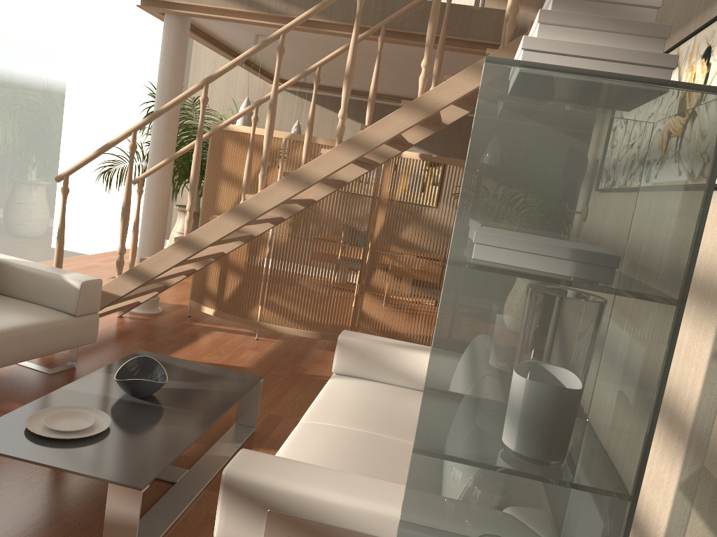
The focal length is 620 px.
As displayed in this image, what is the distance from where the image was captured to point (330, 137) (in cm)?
811

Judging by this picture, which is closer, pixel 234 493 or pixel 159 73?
pixel 234 493

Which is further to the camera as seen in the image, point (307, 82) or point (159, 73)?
point (307, 82)

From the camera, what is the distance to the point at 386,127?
350cm

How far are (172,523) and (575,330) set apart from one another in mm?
1912

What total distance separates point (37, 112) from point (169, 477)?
15.5 feet

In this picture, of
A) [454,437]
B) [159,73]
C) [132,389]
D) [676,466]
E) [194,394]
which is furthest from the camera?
[159,73]

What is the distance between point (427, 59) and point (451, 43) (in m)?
1.17

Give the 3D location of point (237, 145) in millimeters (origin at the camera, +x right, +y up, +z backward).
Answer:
(-948, 970, -4874)

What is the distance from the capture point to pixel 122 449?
87.6 inches

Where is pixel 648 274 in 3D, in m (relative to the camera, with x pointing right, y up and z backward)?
(0.44, -0.01, -0.93)

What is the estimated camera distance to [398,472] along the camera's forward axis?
2.18 meters

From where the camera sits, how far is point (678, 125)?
90 centimetres

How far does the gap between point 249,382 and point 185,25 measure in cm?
317

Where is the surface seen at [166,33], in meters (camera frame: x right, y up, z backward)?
(-1.50, 1.84, -4.87)

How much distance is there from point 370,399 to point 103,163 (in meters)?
5.31

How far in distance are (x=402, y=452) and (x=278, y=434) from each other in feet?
3.62

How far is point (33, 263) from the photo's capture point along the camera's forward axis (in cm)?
369

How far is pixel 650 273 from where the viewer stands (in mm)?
932

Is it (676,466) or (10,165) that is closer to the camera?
(676,466)

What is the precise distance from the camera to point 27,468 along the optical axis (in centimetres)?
255

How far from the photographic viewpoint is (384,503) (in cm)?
160

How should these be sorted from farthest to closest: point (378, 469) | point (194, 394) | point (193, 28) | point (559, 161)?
1. point (193, 28)
2. point (194, 394)
3. point (378, 469)
4. point (559, 161)
